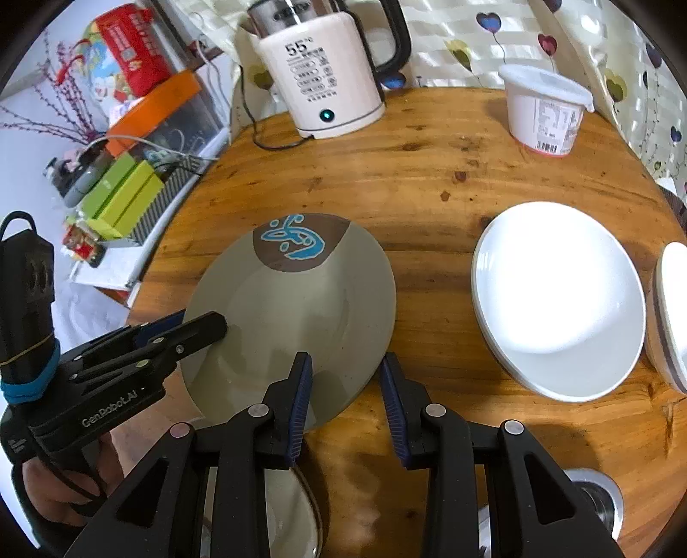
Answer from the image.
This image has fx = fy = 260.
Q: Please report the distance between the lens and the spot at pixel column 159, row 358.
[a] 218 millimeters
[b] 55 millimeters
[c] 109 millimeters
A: [c] 109 millimeters
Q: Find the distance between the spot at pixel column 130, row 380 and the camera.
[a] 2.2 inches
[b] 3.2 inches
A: [b] 3.2 inches
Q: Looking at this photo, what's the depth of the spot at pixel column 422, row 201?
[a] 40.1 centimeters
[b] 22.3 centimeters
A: [b] 22.3 centimeters
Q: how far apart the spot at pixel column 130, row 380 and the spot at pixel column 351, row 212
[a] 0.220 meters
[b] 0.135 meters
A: [a] 0.220 meters
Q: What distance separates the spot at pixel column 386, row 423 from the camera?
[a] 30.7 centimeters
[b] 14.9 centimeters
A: [b] 14.9 centimeters
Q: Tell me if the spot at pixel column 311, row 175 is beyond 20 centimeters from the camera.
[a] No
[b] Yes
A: [b] Yes
